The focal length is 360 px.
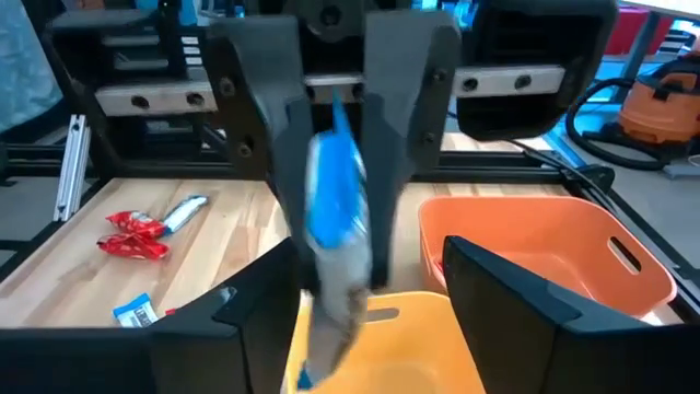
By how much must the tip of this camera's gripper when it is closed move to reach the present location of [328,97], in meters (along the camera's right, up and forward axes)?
(-0.017, 0.053, 0.019)

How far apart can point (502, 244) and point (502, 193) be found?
0.14 metres

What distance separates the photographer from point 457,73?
0.13 m

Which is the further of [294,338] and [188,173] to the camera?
[188,173]

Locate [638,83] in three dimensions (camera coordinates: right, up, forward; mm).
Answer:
(2050, 784, 2485)

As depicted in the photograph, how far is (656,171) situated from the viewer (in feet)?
7.52

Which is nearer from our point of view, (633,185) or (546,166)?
(546,166)

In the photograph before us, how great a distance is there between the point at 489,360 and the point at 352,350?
24.3 centimetres

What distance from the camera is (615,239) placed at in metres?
0.36

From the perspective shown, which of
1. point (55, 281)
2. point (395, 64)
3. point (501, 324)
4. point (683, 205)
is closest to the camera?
point (501, 324)

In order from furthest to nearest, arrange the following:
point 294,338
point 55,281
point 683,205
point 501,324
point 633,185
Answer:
point 633,185, point 683,205, point 55,281, point 294,338, point 501,324

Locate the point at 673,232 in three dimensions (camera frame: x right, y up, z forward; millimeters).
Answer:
(1647, -190, 1782)

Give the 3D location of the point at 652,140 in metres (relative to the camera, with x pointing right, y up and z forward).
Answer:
(2.119, 0.378, 2.448)

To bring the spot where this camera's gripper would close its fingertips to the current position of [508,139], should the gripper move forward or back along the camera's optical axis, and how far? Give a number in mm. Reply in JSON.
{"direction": "forward", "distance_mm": 47}

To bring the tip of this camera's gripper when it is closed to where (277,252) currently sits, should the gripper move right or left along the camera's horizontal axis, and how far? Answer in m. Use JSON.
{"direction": "left", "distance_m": 0.029}

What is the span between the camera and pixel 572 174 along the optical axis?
0.55 meters

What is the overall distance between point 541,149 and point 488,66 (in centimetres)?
58.9

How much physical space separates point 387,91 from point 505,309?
0.06 meters

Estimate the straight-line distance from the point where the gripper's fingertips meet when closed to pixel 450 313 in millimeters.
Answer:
197

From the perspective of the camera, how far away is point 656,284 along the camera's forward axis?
30.7cm

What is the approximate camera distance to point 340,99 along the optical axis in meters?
0.13

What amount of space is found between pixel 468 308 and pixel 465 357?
20.8cm

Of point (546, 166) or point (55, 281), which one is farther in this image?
point (546, 166)

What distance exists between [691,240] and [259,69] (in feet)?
7.78

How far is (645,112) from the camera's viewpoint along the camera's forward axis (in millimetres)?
2427

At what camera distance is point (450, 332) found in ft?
0.93

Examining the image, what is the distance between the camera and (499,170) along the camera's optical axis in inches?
22.41
